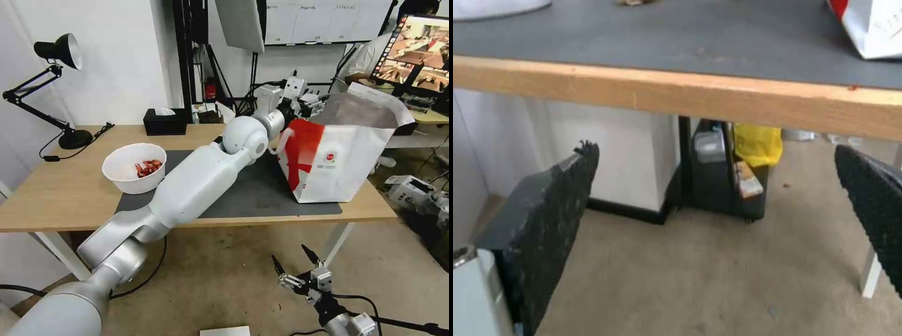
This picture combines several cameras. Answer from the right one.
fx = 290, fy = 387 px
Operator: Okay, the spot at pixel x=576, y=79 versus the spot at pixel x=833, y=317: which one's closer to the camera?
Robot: the spot at pixel x=576, y=79
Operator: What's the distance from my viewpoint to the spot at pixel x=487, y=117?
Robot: 51 inches
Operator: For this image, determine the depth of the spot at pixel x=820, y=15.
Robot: 15 inches
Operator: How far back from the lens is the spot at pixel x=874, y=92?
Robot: 8 inches
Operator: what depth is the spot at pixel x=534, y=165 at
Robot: 52 inches
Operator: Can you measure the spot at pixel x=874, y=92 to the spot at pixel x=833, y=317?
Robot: 36 inches
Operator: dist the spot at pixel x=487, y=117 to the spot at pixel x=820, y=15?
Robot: 54 inches
